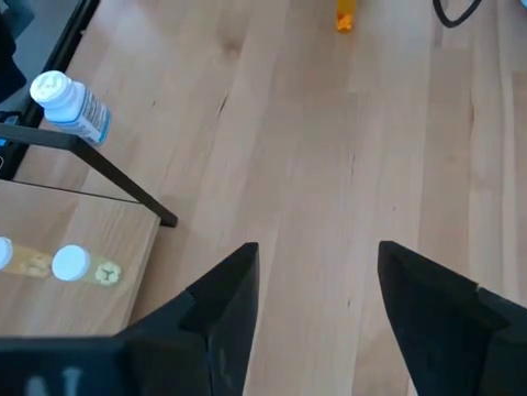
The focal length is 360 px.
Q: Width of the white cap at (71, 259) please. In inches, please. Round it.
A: Probably around 1 inch.
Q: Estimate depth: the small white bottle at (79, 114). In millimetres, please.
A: Its depth is about 384 millimetres.
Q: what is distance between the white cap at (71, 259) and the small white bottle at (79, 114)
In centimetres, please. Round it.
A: Just about 19 centimetres.
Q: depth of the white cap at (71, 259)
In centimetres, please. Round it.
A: Looks like 27 centimetres.
